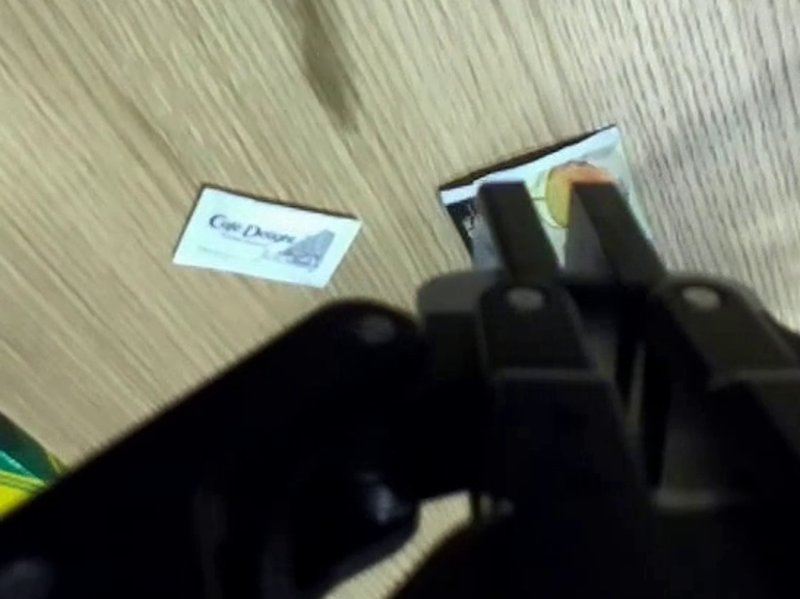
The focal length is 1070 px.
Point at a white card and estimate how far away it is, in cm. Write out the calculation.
Location: (255, 238)
Edges: (187, 224), (341, 257)
Apparent span = sqrt((341 - 187)**2 + (257 - 224)**2) = 157 px
Actual span ~ 5.7 cm
Distance from the camera = focal length * actual span / apparent span = 1070 * 5.7 / 157 = 38.8 cm
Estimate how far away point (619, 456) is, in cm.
9.3
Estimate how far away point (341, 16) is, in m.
0.328
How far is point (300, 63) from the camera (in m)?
0.338
